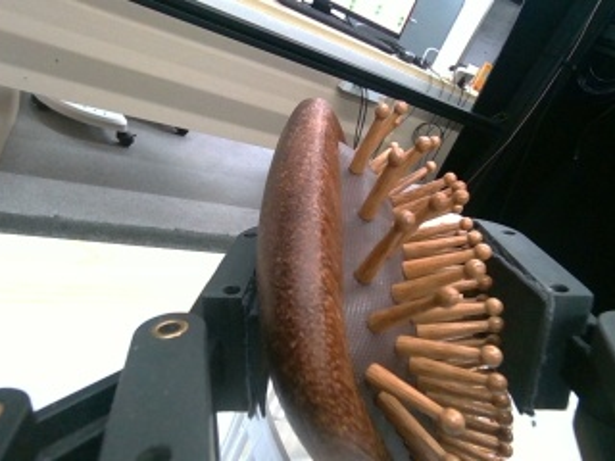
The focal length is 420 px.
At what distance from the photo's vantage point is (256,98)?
1298 mm

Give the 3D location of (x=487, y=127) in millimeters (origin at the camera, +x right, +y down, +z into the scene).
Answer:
(546, -312, 1232)

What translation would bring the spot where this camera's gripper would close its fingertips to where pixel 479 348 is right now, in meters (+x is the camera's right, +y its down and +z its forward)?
(0.018, 0.016, -0.031)

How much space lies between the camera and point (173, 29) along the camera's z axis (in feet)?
3.619

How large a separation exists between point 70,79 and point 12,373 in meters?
1.116

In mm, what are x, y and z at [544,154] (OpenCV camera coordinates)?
(759, -243, 1284)

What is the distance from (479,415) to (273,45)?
927 millimetres

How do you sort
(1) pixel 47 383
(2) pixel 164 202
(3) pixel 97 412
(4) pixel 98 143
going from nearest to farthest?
(3) pixel 97 412
(1) pixel 47 383
(2) pixel 164 202
(4) pixel 98 143

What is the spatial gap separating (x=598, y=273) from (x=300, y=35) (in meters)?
1.116

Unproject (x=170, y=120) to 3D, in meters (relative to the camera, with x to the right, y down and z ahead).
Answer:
(-0.406, -0.329, 1.264)

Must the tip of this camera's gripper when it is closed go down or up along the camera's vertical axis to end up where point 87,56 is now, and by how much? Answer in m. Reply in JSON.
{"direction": "up", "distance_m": 0.451}

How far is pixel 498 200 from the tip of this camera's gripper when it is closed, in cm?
139.3

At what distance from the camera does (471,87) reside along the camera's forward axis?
1529 millimetres

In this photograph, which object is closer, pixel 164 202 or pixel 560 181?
pixel 560 181

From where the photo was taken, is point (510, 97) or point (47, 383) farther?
point (510, 97)

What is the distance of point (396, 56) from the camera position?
4.755ft

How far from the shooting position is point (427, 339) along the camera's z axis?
0.275 feet

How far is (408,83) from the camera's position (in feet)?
4.595

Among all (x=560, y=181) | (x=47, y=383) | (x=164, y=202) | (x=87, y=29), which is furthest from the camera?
(x=164, y=202)

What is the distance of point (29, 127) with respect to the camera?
60.61 inches

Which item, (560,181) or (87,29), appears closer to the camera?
(87,29)

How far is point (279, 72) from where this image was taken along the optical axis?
1260 mm

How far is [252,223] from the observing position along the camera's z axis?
5.218 feet

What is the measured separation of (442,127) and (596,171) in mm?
540

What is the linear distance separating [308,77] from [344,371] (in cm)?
133.3

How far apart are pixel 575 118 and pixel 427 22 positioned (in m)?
3.880

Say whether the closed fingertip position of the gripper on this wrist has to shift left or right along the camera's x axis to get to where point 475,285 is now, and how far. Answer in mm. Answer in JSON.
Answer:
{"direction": "right", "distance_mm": 20}
